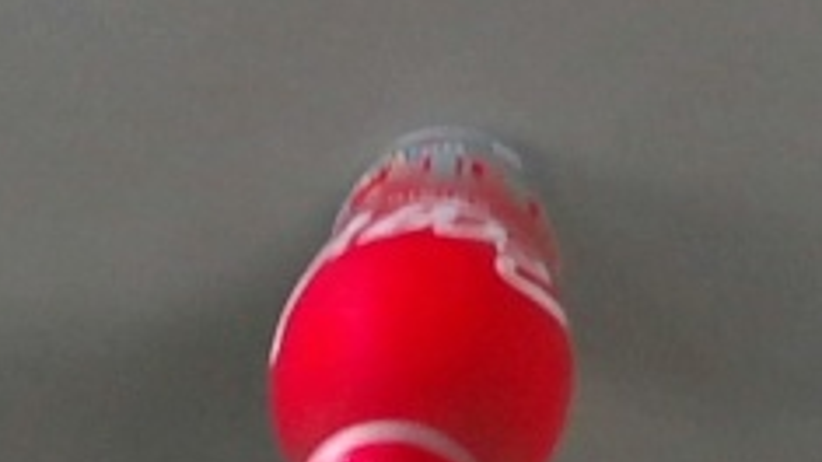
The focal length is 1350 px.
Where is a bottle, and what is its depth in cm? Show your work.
Location: (421, 358)
Edges: (273, 412), (564, 416)
Apparent span = √((564 − 273)² + (416 − 412)²) = 291 px
True span ≈ 4.6 cm
Distance = focal length × true span ÷ apparent span = 1350 × 4.6 ÷ 291 = 21.3 cm
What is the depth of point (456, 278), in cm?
21.7
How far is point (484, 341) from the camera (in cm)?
20.7
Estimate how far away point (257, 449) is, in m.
0.334
